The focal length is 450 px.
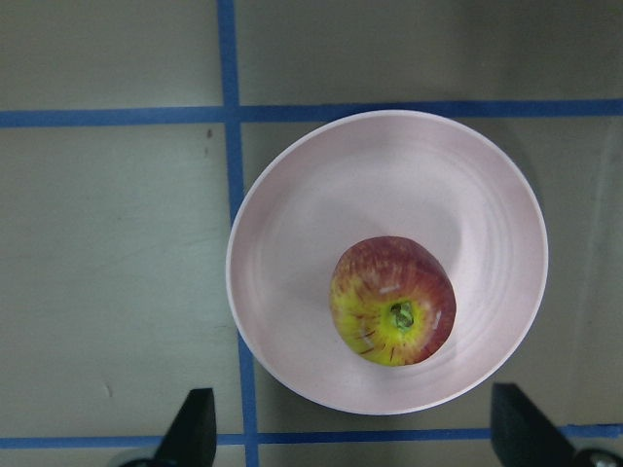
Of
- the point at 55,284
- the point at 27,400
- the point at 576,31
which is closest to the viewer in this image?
the point at 576,31

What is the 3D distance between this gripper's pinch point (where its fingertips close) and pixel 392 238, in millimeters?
119

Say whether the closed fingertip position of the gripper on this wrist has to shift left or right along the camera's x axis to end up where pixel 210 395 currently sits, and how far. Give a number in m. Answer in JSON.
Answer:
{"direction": "left", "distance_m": 0.045}

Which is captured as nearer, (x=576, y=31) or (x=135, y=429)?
(x=576, y=31)

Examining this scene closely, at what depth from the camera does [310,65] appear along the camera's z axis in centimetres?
27.0

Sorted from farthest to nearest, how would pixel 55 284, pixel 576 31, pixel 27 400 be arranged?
1. pixel 27 400
2. pixel 55 284
3. pixel 576 31

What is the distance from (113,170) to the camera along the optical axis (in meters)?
0.287

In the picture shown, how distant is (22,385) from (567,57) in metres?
0.432

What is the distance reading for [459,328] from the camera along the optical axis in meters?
0.311

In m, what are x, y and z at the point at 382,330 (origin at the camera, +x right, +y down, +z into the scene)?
(0.035, 0.051, 0.237)

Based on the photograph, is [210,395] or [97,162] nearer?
[210,395]

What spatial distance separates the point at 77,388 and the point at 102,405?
0.073 feet

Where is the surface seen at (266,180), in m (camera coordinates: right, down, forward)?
(-0.029, -0.031, 0.263)

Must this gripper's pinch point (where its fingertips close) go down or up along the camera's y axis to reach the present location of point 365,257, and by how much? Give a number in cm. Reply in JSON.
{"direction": "up", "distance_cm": 4.5}

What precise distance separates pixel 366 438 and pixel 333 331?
0.098m

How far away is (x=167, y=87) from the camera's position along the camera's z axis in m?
0.273

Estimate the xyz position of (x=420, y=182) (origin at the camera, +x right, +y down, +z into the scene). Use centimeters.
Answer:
(6.6, -3.2, 28.6)

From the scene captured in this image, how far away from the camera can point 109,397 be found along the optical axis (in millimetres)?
334

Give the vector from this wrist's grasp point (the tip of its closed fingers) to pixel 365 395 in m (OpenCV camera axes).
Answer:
(0.022, 0.054, 0.150)

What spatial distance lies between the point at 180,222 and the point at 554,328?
0.270 m

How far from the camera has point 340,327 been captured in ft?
0.796

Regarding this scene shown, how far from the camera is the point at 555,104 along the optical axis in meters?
0.277

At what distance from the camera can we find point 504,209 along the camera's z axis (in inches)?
11.04

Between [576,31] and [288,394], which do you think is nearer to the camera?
[576,31]

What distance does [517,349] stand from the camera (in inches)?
12.74

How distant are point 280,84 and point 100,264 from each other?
170 millimetres

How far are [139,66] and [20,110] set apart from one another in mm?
80
